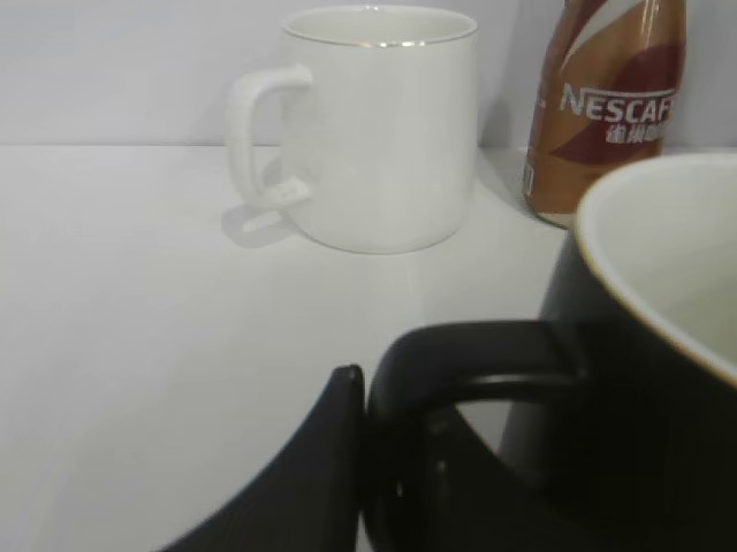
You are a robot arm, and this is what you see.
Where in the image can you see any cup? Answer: [646, 401]
